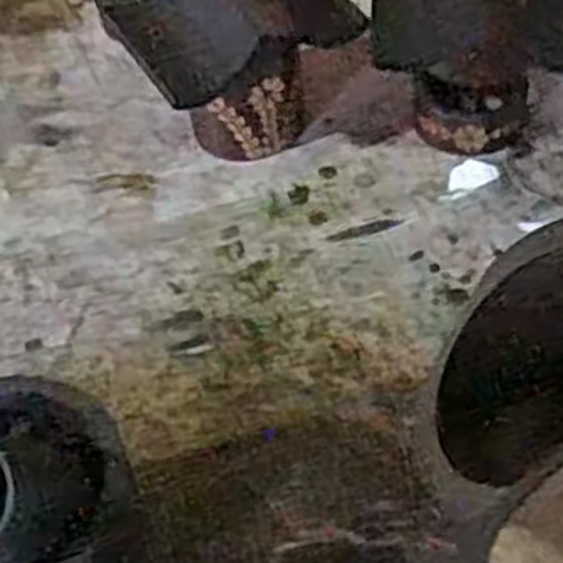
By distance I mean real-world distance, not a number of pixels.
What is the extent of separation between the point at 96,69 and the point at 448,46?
238 mm

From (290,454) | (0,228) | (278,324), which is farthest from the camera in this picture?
(0,228)

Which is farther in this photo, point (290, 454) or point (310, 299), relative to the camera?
point (310, 299)

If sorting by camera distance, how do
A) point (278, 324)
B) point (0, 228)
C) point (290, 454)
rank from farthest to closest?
point (0, 228) > point (278, 324) > point (290, 454)

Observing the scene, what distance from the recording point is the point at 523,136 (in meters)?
0.637

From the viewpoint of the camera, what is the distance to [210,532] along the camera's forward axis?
1.568 ft

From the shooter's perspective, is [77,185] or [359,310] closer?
[359,310]

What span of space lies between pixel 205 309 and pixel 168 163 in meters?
0.116

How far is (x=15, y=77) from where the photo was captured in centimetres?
70.7

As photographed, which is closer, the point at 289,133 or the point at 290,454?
the point at 290,454

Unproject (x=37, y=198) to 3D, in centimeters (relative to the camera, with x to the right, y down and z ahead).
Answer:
(-14.8, -5.0, 63.4)

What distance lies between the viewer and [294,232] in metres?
0.604

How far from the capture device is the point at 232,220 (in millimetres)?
612

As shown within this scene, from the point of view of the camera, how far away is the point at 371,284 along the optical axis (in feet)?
1.884

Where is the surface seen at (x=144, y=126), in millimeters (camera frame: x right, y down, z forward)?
(-87, -100, 666)

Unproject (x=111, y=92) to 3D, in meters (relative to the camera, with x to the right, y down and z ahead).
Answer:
(-0.112, -0.125, 0.690)

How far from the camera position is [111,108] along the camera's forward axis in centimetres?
68.2

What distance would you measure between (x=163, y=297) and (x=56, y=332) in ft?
0.201

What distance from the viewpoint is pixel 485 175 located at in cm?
61.5

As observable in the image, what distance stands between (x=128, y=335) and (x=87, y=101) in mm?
194

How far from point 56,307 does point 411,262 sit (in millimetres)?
202

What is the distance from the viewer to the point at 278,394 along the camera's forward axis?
1.751 ft

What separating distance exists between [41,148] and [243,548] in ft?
1.024
